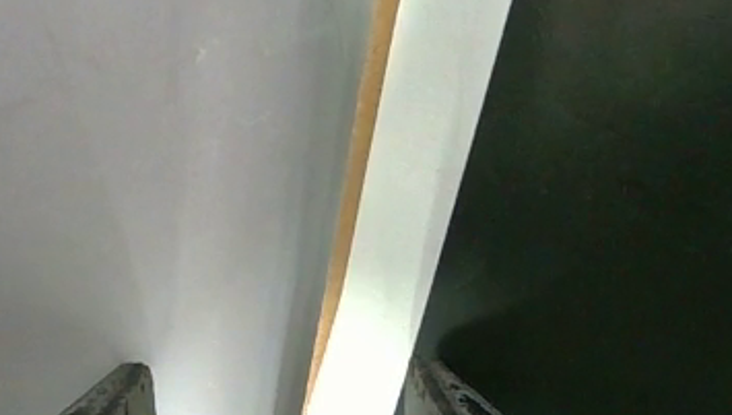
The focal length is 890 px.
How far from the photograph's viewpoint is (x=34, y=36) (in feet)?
0.367

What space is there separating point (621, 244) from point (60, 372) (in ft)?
0.287

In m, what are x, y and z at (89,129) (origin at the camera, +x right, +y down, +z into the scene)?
(-0.039, -0.011, 0.124)

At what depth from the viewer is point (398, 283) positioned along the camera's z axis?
0.487ft

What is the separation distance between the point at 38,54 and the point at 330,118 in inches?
2.14

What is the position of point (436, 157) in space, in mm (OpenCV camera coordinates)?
(10, -7, 138)

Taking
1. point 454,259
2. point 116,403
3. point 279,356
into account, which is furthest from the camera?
point 279,356

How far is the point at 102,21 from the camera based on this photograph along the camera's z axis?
119 millimetres

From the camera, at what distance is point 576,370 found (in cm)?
13.8

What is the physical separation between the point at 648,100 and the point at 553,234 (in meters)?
0.024

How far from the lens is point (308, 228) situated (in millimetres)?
163

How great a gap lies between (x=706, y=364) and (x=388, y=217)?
0.051 m

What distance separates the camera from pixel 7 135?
0.374 feet

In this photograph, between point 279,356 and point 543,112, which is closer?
point 543,112

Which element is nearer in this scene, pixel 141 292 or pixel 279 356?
pixel 141 292

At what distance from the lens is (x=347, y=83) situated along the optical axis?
0.152 metres

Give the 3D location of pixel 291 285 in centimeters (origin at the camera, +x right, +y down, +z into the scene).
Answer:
(-1.4, 1.5, 16.7)

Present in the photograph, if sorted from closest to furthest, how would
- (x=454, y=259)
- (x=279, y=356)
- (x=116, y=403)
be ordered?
(x=116, y=403)
(x=454, y=259)
(x=279, y=356)

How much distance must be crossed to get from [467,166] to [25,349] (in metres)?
0.072

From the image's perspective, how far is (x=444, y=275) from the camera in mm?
144

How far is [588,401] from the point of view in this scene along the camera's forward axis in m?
0.138
